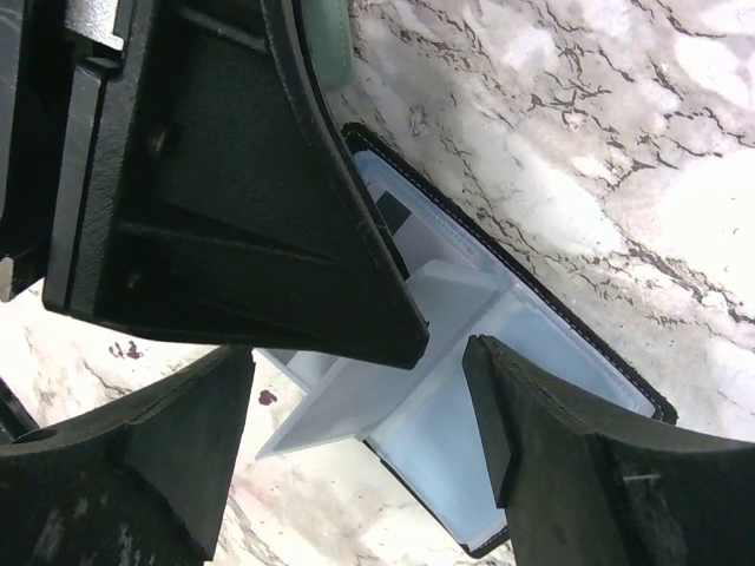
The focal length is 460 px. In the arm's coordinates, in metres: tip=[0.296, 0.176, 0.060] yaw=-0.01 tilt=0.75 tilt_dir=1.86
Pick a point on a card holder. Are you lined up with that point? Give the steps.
Card holder: pixel (413, 415)
Going straight down, the gripper lands at: (398, 315)
Error right in the picture ~ 0.006 m
Error up in the picture ~ -0.042 m
Picture right, in the arm's axes = (cos(yaw), sin(yaw)) = (cos(-0.01), sin(-0.01)) = (1.000, -0.010)
Picture up, in the arm's axes = (-sin(yaw), cos(yaw)) = (0.010, 1.000)
Move = error right * picture right + error up * picture up = 0.006 * (1.000, -0.010) + (-0.042) * (0.010, 1.000) = (0.006, -0.042) m
Target = tip + move = (0.296, 0.176) + (0.006, -0.042) = (0.302, 0.134) m
Length of the move = sqrt(0.006**2 + (-0.042)**2) = 0.042 m
Lined up (within 0.02 m)? 0.042 >= 0.02, so no
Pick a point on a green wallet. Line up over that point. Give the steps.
Green wallet: pixel (336, 34)
Going straight down, the gripper lands at: (398, 315)
Error right in the picture ~ -0.020 m
Error up in the picture ~ 0.109 m
Picture right, in the arm's axes = (cos(yaw), sin(yaw)) = (cos(-0.01), sin(-0.01)) = (1.000, -0.010)
Picture up, in the arm's axes = (-sin(yaw), cos(yaw)) = (0.010, 1.000)
Move = error right * picture right + error up * picture up = -0.020 * (1.000, -0.010) + 0.109 * (0.010, 1.000) = (-0.019, 0.109) m
Target = tip + move = (0.296, 0.176) + (-0.019, 0.109) = (0.277, 0.285) m
Length of the move = sqrt((-0.019)**2 + 0.109**2) = 0.111 m
Lined up before the move (within 0.02 m)? 0.111 >= 0.02, so no
